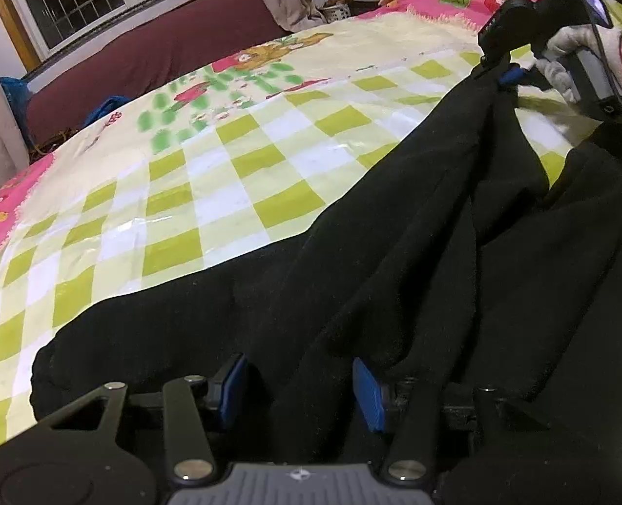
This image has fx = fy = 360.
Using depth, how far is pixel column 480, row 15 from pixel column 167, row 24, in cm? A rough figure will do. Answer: Best guess: 178 centimeters.
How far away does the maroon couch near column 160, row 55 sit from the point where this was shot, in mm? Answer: About 1727 millimeters.
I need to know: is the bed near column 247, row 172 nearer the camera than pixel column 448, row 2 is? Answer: yes
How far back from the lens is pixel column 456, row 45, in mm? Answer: I'd estimate 595 millimeters.
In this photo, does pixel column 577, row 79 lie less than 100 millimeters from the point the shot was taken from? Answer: no
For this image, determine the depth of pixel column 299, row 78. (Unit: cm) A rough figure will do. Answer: Around 60 centimeters.
